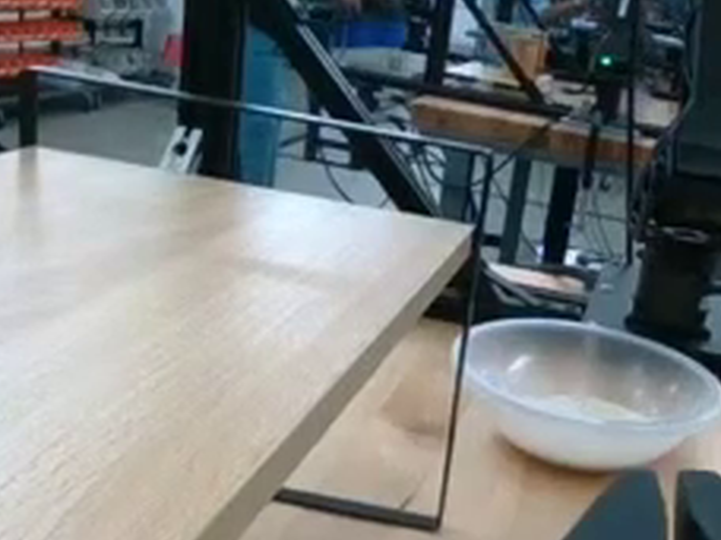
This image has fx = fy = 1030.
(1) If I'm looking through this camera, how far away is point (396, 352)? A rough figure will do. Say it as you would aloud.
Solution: Twenty-eight inches
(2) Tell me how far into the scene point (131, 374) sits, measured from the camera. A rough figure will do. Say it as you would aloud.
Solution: Ten inches
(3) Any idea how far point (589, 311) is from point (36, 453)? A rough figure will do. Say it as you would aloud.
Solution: Twenty-three inches
